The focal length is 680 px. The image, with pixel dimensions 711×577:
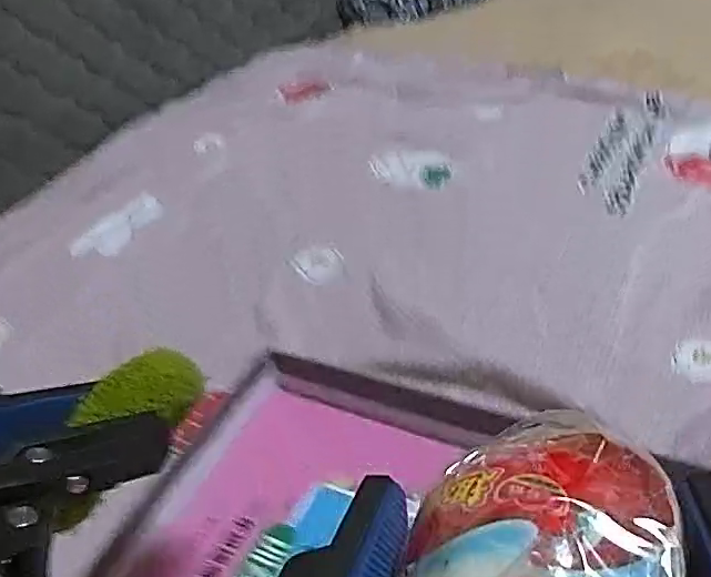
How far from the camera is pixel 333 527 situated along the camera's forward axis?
1.078ft

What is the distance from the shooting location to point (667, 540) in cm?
8.5

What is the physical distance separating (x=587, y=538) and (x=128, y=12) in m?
0.896

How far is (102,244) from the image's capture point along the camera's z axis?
1.855 ft

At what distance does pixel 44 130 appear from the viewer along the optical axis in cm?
74.9

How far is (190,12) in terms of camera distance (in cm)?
89.9

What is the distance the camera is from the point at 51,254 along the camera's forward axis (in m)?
0.567

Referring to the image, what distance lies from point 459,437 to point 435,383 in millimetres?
47

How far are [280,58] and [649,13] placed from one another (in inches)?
24.99

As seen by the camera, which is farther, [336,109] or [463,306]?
[336,109]

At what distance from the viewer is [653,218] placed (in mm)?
489

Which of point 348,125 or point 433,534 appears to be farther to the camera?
point 348,125

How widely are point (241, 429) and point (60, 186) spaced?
41.6 centimetres

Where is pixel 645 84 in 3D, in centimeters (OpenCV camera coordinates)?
(33.9, -25.3, 74.8)

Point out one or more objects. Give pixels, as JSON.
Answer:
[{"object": "green tie", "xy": [145, 384]}]

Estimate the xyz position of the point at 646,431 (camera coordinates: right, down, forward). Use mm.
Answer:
(151, 76, 331)

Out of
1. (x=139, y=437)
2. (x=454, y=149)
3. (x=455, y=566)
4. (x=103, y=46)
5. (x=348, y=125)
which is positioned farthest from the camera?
(x=103, y=46)

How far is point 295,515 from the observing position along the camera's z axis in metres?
0.338
